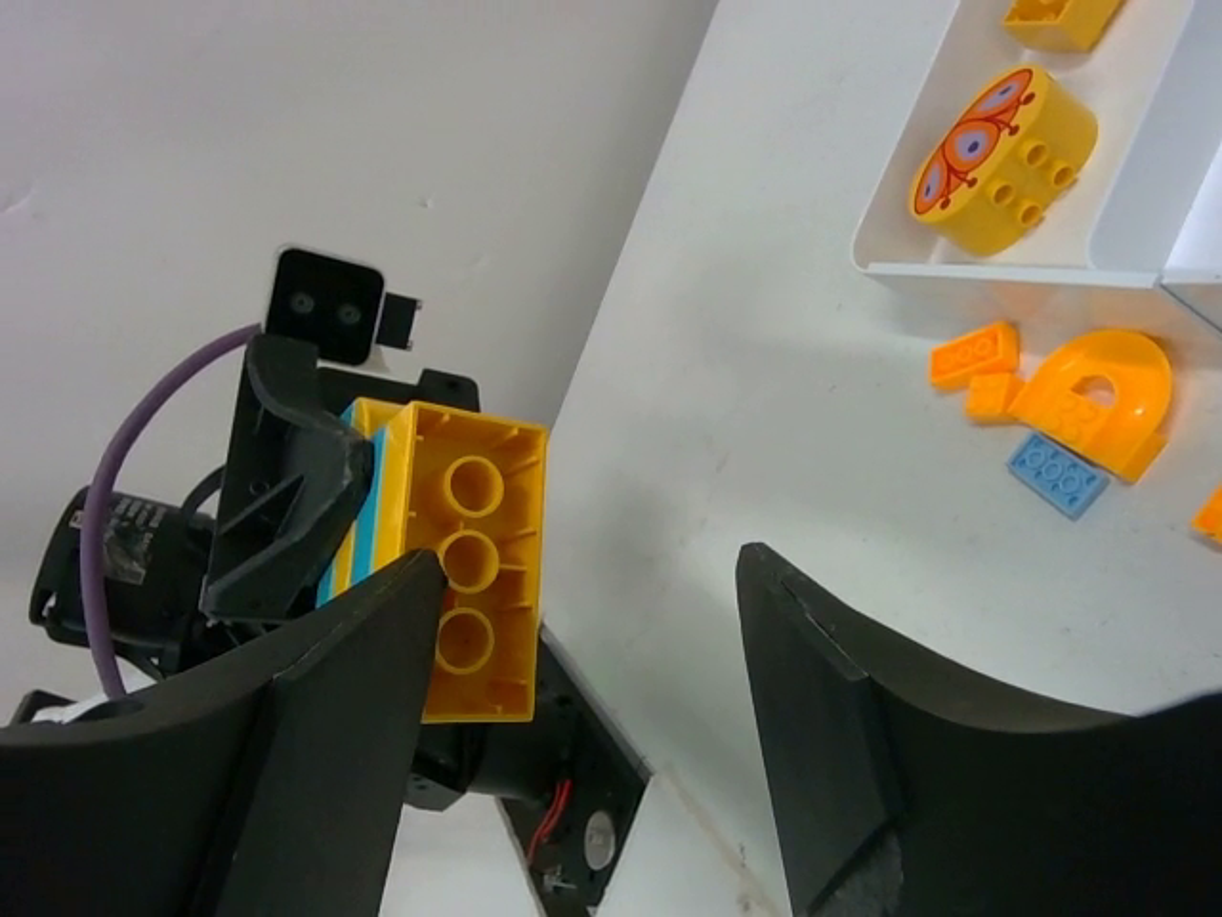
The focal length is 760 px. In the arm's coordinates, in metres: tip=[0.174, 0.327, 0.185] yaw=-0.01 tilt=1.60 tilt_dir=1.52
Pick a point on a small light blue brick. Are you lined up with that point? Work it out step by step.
Small light blue brick: pixel (1045, 467)
Where the gripper would land, going straight down: (1094, 733)
Error right in the picture ~ 0.024 m, after correcting for the viewing angle (in raw pixels, the point is left of the landing spot)
Error up in the picture ~ 0.079 m
Picture right, in the arm's axes = (cos(yaw), sin(yaw)) = (cos(-0.01), sin(-0.01)) = (1.000, -0.010)
Picture up, in the arm's axes = (-sin(yaw), cos(yaw)) = (0.010, 1.000)
Move = error right * picture right + error up * picture up = 0.024 * (1.000, -0.010) + 0.079 * (0.010, 1.000) = (0.025, 0.079) m
Goal = tip + move = (0.174, 0.327) + (0.025, 0.079) = (0.199, 0.406) m
Distance to move = sqrt(0.025**2 + 0.079**2) = 0.083 m
Lined up (within 0.02 m)? 0.083 >= 0.02, so no
